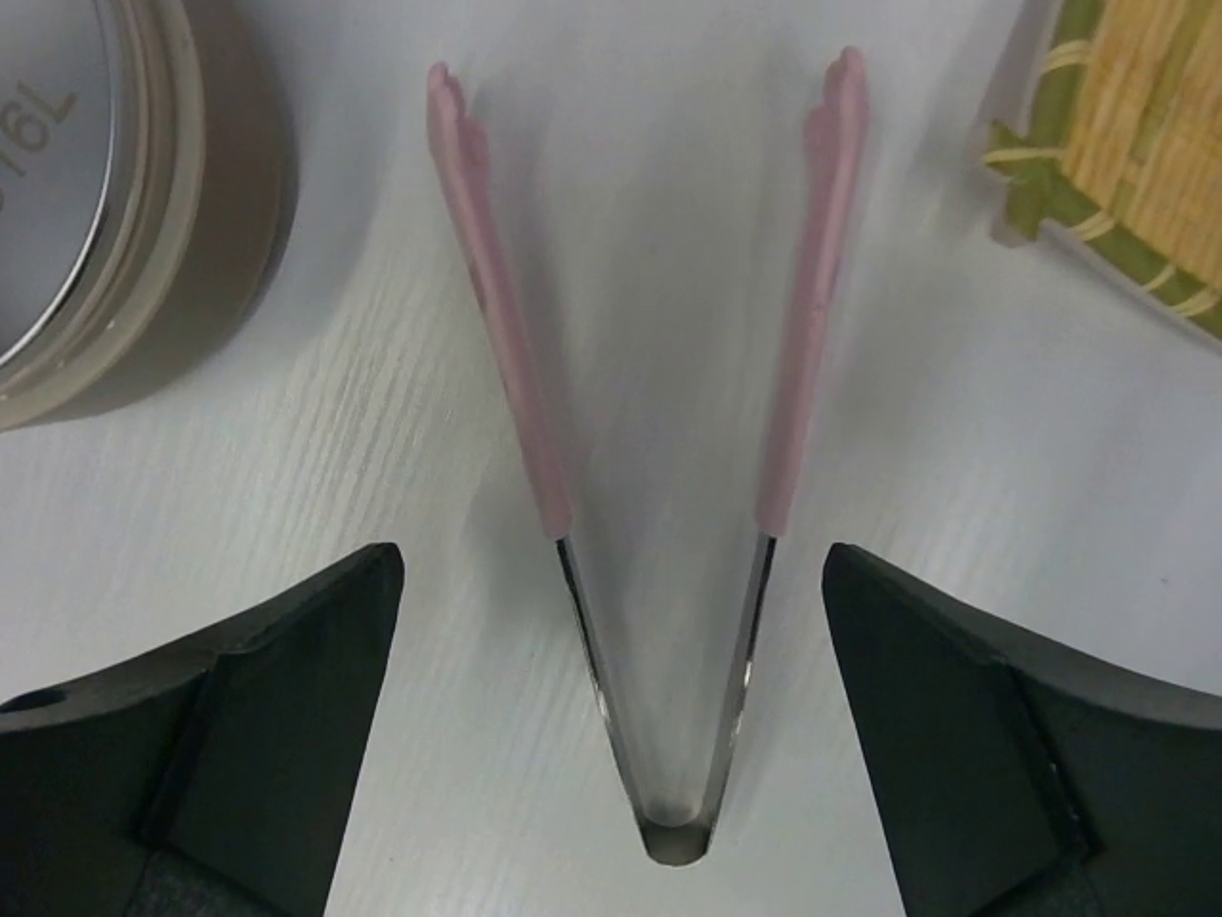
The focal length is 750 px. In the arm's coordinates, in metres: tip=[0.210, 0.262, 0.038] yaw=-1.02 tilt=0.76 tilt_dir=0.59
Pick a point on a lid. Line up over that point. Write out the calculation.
Lid: pixel (58, 77)
Where the gripper would land: (616, 535)
Offset right in the picture ≈ -0.121 m
Offset up in the picture ≈ 0.103 m
Picture right, in the arm's axes = (cos(yaw), sin(yaw)) = (cos(-1.02), sin(-1.02)) = (0.523, -0.852)
Picture up, in the arm's axes = (-sin(yaw), cos(yaw)) = (0.852, 0.523)
Move = offset right × picture right + offset up × picture up = -0.121 × (0.523, -0.852) + 0.103 × (0.852, 0.523) = (0.024, 0.157) m
New position = tip + move = (0.210, 0.262) + (0.024, 0.157) = (0.234, 0.419) m
Length of the move = √(0.024² + 0.157²) = 0.159 m
Lined up before the move (within 0.02 m)? 0.159 ≥ 0.02, so no
